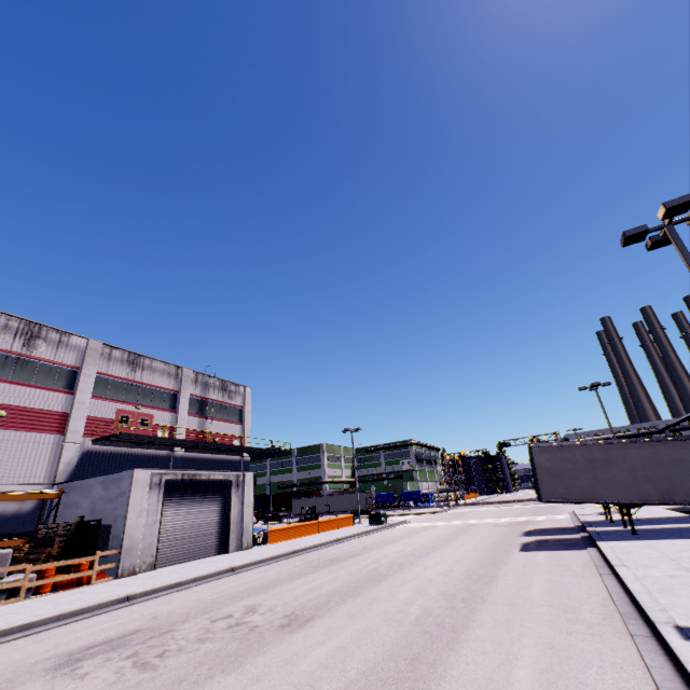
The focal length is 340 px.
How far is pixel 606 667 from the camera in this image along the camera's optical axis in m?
5.38

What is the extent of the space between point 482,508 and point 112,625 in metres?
48.7

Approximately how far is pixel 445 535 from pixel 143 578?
17649mm

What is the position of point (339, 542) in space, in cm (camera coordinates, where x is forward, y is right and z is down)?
(2403, -41, 1378)

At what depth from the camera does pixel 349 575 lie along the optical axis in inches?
539

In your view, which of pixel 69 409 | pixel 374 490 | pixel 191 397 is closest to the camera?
pixel 69 409

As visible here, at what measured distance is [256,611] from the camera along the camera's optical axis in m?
10.0

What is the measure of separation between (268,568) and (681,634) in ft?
51.8

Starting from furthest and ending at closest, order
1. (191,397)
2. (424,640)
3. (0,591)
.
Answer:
(191,397), (0,591), (424,640)

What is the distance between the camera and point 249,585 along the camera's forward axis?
13453 mm

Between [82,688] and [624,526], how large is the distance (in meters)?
21.6

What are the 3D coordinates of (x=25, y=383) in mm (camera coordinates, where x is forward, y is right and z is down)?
(21625, -20037, 2399)

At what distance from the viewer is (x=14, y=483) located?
20.0 metres

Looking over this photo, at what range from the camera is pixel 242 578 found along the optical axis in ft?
49.4

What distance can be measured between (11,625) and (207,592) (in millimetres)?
5539

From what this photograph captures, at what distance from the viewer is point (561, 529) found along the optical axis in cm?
2056

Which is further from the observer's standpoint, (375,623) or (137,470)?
(137,470)

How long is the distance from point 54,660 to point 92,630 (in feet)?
7.33

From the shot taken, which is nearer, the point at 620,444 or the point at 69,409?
the point at 620,444

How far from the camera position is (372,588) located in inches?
449

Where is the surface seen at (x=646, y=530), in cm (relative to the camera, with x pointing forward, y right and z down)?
(1572, 1373, 847)

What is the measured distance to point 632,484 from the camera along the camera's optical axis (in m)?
15.6
